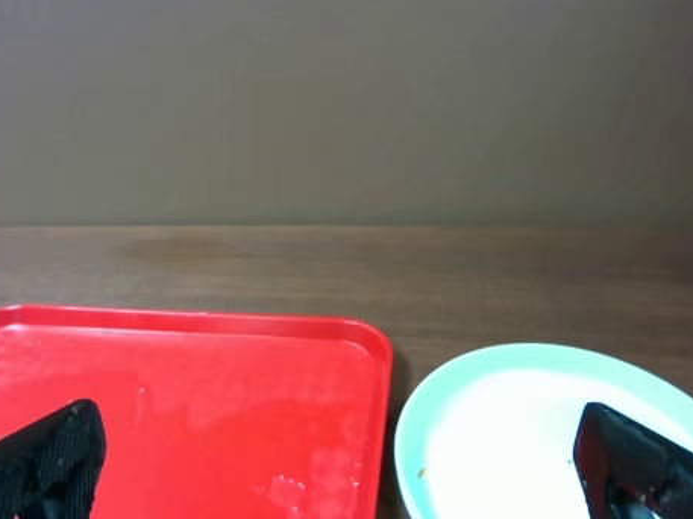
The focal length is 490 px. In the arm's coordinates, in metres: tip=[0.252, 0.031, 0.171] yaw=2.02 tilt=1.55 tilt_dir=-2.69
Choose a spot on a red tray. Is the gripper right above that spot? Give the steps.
Red tray: at (241, 398)
Spot straight below the gripper: below the picture
Gap right in the picture: about -0.086 m
Gap up in the picture: about 0.202 m
Picture right, in the arm's axes = (cos(yaw), sin(yaw)) = (cos(2.02), sin(2.02)) = (-0.434, 0.901)
Picture up, in the arm's axes = (-sin(yaw), cos(yaw)) = (-0.901, -0.434)
Move = gap right * picture right + gap up * picture up = -0.086 * (-0.434, 0.901) + 0.202 * (-0.901, -0.434) = (-0.145, -0.165) m
Goal = tip + move = (0.252, 0.031) + (-0.145, -0.165) = (0.107, -0.134) m
Distance to move = sqrt((-0.145)^2 + (-0.165)^2) = 0.220 m
Lined up (within 0.02 m)? 0.220 >= 0.02, so no
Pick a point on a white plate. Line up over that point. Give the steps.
White plate: at (490, 413)
Spot straight below the gripper: below the picture
Gap right in the picture: about 0.087 m
Gap up in the picture: about 0.176 m
Picture right, in the arm's axes = (cos(yaw), sin(yaw)) = (cos(2.02), sin(2.02)) = (-0.434, 0.901)
Picture up, in the arm's axes = (-sin(yaw), cos(yaw)) = (-0.901, -0.434)
Move = gap right * picture right + gap up * picture up = 0.087 * (-0.434, 0.901) + 0.176 * (-0.901, -0.434) = (-0.196, 0.002) m
Goal = tip + move = (0.252, 0.031) + (-0.196, 0.002) = (0.056, 0.033) m
Distance to move = sqrt((-0.196)^2 + 0.002^2) = 0.196 m
Lined up before the move (within 0.02 m)? 0.196 >= 0.02, so no
